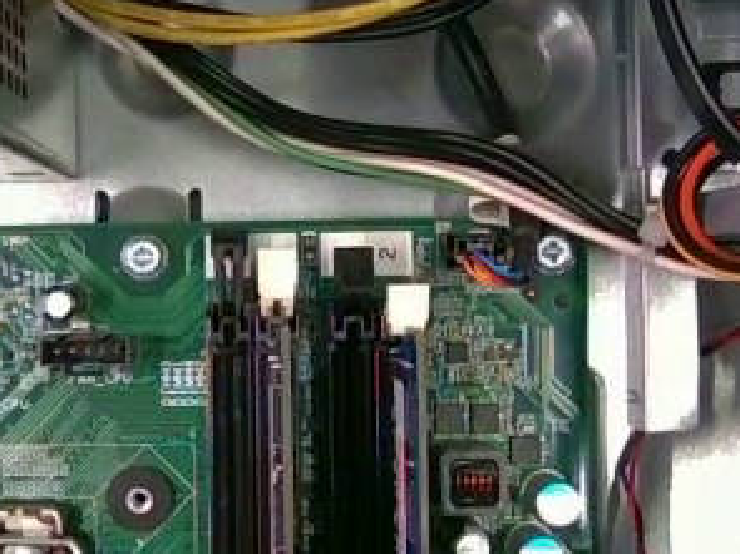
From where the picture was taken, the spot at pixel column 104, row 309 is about 17 cm away.
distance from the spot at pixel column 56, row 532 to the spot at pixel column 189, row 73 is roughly 8 cm
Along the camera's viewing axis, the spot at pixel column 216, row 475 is 16 cm out.
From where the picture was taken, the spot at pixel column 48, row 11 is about 16 cm away.
